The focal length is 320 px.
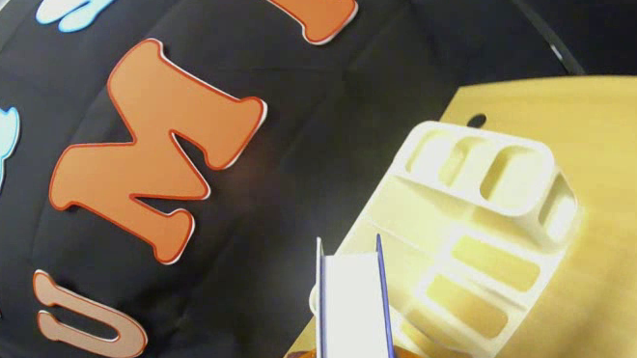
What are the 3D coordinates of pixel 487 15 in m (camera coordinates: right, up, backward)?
(0.471, 0.571, -0.694)

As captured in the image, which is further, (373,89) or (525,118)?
(373,89)

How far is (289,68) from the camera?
1.819 feet

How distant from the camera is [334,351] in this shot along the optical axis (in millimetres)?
111

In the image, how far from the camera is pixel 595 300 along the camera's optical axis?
225mm

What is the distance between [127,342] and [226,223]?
42.0 centimetres

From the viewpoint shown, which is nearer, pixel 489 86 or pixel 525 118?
pixel 525 118

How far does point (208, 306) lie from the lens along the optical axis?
593mm

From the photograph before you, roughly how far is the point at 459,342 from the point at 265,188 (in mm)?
452

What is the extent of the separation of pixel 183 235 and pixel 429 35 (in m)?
0.753

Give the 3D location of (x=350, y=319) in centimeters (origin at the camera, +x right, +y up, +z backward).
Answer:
(1.4, -7.0, -12.3)

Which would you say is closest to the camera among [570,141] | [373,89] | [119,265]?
[570,141]

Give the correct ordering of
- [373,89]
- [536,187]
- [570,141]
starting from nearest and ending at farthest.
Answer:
1. [536,187]
2. [570,141]
3. [373,89]

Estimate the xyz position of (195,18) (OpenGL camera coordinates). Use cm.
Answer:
(-22.9, 34.4, -47.1)

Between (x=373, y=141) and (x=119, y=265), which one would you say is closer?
(x=119, y=265)

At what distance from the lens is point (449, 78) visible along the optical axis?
72.2cm

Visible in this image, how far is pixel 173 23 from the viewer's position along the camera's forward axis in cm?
45.7

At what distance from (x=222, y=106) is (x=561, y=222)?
1.838ft

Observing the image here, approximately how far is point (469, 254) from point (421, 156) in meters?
0.196

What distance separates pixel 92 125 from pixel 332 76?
46.5 cm

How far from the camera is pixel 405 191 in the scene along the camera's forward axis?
45.5 cm

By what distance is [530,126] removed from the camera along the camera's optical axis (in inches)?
19.54

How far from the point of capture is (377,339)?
0.113m
